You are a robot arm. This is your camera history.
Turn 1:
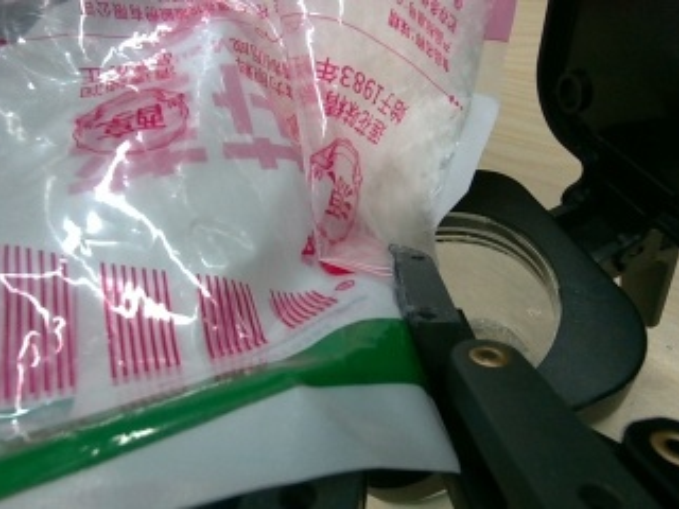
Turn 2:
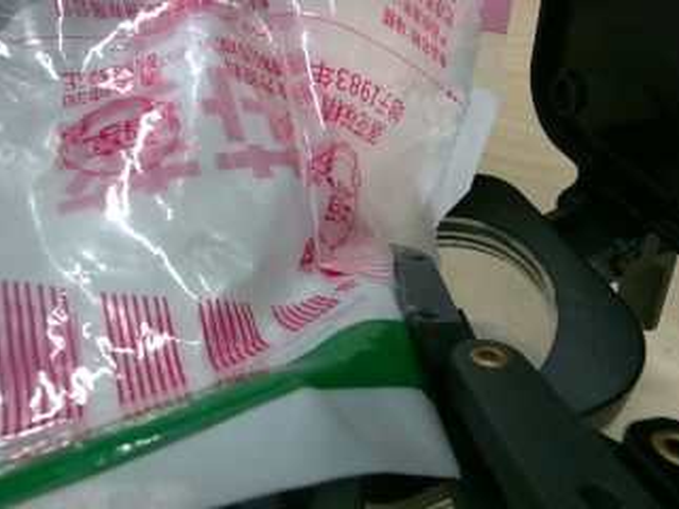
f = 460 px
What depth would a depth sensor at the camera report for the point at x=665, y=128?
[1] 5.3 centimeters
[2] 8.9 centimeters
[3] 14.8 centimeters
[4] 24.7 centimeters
[2]
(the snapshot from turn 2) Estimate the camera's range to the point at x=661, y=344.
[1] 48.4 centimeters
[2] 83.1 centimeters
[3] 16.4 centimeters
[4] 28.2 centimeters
[3]
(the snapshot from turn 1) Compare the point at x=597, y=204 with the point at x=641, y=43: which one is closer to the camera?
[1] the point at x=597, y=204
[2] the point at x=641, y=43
[2]
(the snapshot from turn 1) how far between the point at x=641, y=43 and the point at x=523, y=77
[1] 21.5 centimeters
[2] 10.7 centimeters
[1]
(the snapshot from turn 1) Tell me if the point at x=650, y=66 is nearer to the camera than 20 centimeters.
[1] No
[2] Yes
[2]
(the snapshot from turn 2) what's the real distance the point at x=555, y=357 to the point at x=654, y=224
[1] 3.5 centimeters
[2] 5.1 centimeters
[1]
